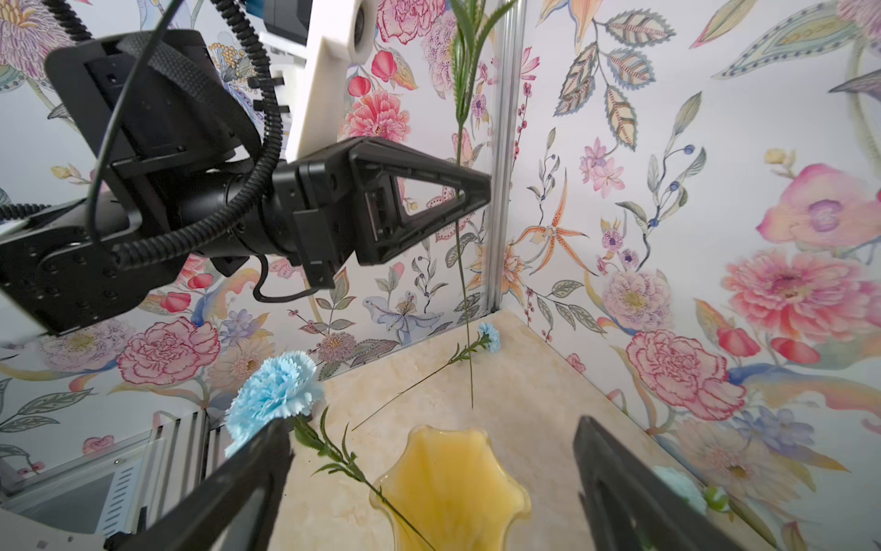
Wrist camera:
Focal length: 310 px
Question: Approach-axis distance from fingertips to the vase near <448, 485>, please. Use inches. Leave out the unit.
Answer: 6.0

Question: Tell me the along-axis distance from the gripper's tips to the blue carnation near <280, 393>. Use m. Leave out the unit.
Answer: 0.095

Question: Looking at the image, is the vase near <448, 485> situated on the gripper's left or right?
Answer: right

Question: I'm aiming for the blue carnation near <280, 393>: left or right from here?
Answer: left

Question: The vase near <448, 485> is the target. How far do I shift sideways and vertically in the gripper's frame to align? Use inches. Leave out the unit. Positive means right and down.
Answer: 0.7, 11.4

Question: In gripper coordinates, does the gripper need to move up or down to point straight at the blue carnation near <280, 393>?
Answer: down

